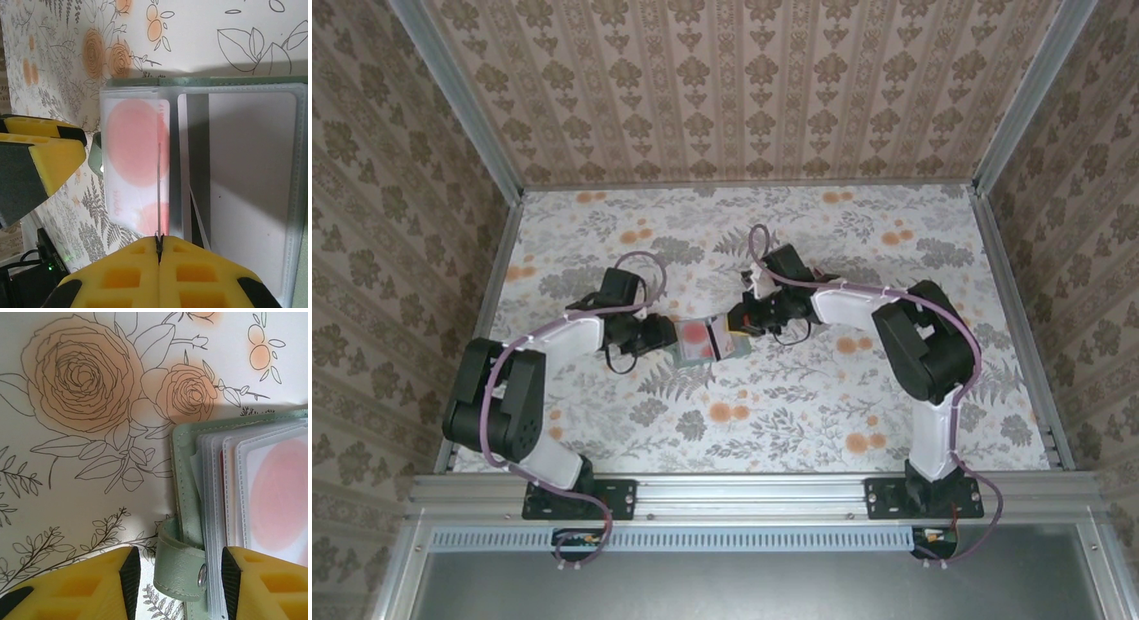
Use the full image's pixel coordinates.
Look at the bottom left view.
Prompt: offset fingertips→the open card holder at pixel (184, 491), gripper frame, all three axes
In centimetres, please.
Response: 0.2 to the right; 1.2 up; 2.7 forward

